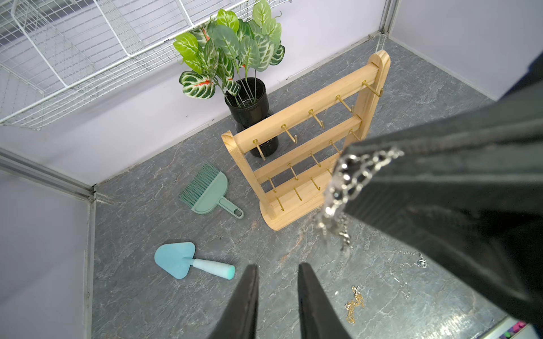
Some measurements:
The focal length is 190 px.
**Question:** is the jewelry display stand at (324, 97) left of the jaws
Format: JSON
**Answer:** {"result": false}

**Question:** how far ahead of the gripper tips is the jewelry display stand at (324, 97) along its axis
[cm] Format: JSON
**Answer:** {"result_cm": 19.5}

